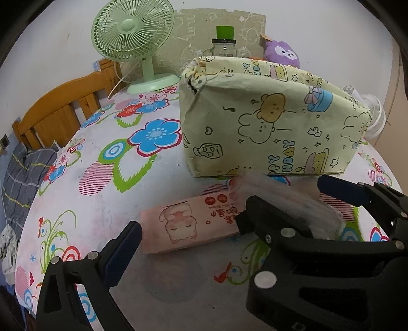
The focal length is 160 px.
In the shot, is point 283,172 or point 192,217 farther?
point 283,172

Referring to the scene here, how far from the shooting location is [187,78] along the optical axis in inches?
3.15

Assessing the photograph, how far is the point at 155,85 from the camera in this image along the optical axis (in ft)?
1.22

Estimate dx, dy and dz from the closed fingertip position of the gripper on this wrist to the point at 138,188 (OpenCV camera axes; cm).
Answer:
(-6.8, -2.4, 1.9)

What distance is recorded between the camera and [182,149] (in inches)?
7.41

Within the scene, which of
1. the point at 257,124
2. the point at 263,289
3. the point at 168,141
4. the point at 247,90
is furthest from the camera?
the point at 168,141

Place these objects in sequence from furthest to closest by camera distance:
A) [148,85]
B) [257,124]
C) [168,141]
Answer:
1. [148,85]
2. [168,141]
3. [257,124]

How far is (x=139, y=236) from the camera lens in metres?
0.10

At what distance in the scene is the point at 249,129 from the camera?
0.351 feet

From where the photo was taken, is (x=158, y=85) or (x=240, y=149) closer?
(x=240, y=149)

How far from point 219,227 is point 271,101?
96 mm

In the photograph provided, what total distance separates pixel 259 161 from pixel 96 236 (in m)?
0.17

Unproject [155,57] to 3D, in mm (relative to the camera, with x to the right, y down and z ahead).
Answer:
(-184, -443, 429)

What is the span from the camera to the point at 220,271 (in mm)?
98

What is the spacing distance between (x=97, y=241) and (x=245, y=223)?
5.15 inches

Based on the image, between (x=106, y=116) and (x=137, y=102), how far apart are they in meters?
0.08

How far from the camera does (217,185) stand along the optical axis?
0.490ft

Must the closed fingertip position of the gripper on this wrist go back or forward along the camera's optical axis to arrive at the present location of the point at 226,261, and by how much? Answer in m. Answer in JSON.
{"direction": "back", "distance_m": 0.028}

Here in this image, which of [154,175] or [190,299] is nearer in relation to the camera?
[190,299]

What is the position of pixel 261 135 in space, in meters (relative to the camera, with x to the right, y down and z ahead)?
(0.042, -0.032, 0.111)

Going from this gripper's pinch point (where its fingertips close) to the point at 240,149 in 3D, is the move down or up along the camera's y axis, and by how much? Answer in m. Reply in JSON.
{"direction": "up", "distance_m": 0.057}

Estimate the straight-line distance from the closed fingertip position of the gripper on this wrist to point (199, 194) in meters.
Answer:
0.03

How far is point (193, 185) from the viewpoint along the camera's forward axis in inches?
5.93

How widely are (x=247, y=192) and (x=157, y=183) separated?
0.09m

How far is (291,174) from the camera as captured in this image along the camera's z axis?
0.488ft

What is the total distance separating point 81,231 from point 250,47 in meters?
0.69

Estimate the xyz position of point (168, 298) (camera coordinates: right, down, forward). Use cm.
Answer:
(-2.6, 8.5, 8.4)
